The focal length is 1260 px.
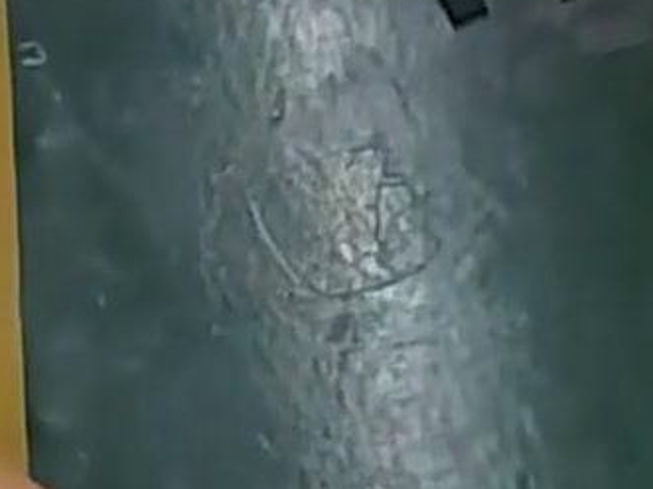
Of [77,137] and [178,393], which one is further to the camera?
[77,137]

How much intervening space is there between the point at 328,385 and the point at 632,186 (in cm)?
9.5

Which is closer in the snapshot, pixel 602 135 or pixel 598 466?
pixel 598 466

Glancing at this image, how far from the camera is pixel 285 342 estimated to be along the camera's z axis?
30.3 centimetres

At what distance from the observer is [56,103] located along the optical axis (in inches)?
13.21

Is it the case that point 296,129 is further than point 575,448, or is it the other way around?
point 296,129

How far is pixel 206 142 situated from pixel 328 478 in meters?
0.10

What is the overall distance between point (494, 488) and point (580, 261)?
6.4 cm

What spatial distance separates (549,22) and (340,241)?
3.54 inches

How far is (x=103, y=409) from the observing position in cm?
29.4

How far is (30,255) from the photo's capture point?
12.28 inches

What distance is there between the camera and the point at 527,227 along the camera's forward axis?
1.049 ft

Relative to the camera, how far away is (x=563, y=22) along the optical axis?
0.35 metres

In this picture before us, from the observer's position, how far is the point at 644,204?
0.32m

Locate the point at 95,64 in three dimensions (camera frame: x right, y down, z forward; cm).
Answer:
(-6.3, -4.9, 34.5)

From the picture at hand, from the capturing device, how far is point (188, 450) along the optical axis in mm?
290

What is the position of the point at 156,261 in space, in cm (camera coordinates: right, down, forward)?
(-4.2, 0.4, 31.1)

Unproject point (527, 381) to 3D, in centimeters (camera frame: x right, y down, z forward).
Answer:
(4.8, 3.3, 29.8)

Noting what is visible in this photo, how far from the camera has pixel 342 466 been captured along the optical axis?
0.29 m

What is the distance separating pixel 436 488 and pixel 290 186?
88 millimetres

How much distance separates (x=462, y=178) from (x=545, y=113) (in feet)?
0.10
